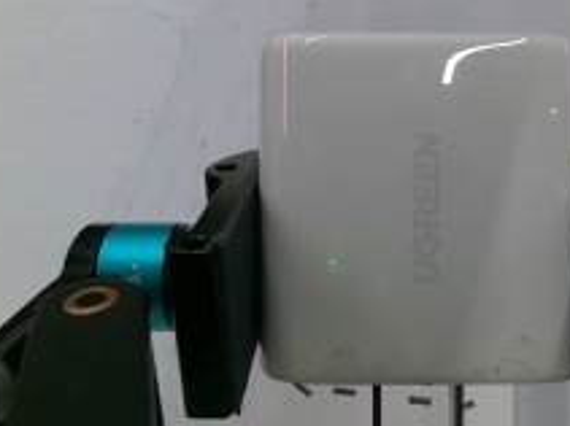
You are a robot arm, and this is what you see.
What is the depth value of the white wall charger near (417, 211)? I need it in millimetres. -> The camera is 85 millimetres from the white wall charger near (417, 211).
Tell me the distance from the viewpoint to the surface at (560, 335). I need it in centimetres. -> Roughly 8.4 centimetres.
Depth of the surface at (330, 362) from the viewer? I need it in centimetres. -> Maybe 9.1 centimetres.
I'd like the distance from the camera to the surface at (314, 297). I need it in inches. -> Close to 3.5 inches.
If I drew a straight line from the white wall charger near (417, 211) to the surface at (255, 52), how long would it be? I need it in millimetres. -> Best guess: 245 millimetres.
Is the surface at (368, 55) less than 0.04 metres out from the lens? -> No.
